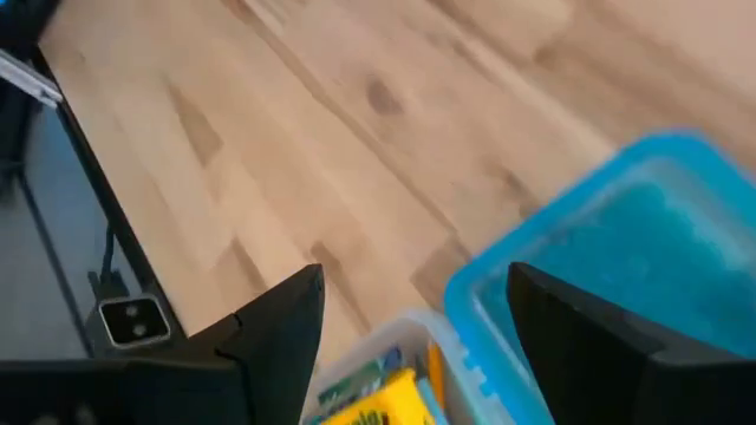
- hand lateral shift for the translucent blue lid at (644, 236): 11.4 centimetres to the right
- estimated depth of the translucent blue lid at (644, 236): 18.4 centimetres
